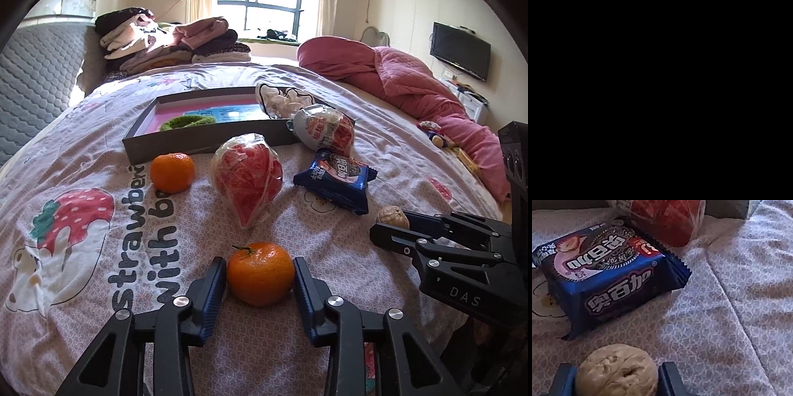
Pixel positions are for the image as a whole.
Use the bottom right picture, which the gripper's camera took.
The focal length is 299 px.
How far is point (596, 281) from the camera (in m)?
0.134
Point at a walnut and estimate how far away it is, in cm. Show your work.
Position in the image: (617, 385)
Endpoints: (576, 375), (655, 395)
Span in pixels = √((655 - 576)² + (395 - 375)²) = 81 px
True span ≈ 3.0 cm
Distance = focal length · true span / span in pixels = 299 · 3.0 / 81 = 11.1 cm
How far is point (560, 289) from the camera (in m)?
0.139
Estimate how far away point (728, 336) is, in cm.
13.3
